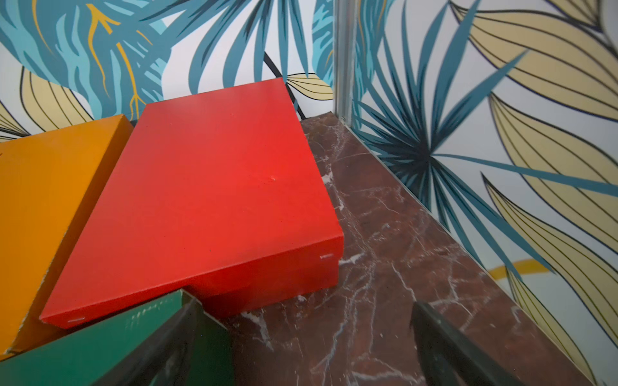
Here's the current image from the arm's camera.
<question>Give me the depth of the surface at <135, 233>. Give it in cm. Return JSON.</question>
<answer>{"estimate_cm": 21.2}</answer>
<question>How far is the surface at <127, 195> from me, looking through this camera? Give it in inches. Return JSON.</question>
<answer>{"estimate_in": 9.7}</answer>
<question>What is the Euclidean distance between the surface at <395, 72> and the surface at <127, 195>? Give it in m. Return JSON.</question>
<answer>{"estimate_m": 0.421}</answer>
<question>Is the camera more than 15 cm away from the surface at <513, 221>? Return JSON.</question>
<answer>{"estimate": true}</answer>
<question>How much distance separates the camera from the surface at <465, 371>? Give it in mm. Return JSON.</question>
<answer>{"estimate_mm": 66}</answer>
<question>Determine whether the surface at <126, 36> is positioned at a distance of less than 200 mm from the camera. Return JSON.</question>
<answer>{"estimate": false}</answer>
